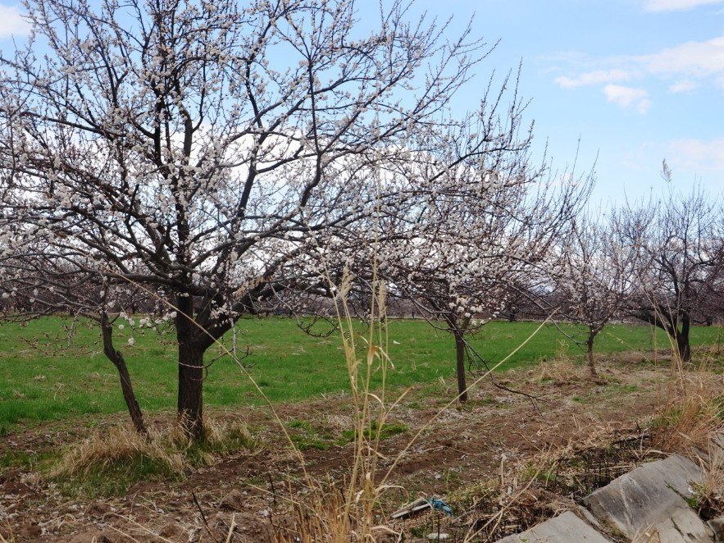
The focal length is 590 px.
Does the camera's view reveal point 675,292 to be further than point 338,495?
Yes

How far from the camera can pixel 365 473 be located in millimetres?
2527

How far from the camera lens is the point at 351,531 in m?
2.36

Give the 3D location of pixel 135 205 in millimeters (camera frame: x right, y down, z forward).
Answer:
(-1978, -577, 5187)

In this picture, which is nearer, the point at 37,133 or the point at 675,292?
the point at 37,133

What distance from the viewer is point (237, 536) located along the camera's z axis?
347 centimetres

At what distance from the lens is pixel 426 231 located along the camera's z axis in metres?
5.83

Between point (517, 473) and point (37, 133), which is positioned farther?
point (37, 133)

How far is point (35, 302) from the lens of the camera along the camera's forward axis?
5.49 m

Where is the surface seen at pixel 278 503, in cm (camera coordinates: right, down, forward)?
(-66, 184, 470)

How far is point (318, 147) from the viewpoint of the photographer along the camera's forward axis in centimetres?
521

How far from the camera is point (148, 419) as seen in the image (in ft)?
28.6

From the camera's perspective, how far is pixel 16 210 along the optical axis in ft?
16.7

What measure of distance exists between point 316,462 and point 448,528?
136 inches

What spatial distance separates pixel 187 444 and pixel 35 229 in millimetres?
2767

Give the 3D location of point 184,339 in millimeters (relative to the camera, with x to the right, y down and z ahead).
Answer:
(-1995, 762, 6676)

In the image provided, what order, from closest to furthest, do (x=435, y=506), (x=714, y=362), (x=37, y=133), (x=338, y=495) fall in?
(x=338, y=495)
(x=435, y=506)
(x=37, y=133)
(x=714, y=362)

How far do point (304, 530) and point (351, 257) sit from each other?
319 cm

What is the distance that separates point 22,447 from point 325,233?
15.5ft

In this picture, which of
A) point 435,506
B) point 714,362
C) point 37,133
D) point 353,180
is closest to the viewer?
point 435,506

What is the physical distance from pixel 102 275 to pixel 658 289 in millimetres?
14268

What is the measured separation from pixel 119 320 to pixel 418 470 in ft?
11.5

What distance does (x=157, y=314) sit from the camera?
19.9ft
